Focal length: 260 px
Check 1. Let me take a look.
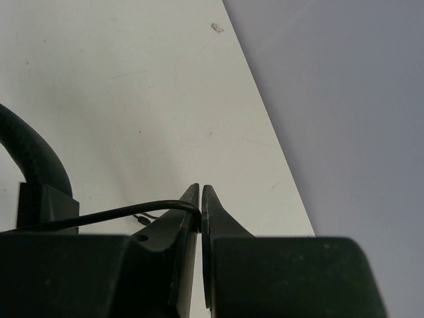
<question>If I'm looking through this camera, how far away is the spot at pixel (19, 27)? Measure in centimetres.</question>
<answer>38.2cm</answer>
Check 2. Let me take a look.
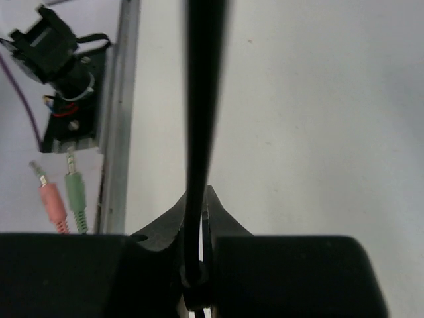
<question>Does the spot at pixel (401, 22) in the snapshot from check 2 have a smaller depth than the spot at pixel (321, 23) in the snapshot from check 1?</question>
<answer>yes</answer>
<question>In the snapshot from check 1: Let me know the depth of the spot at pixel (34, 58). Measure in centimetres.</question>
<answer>38.1cm</answer>
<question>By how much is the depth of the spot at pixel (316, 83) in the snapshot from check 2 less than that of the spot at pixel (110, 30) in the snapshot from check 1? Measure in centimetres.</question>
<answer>8.0cm</answer>
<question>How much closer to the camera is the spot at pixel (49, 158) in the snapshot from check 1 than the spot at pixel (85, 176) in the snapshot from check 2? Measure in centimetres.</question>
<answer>27.0cm</answer>
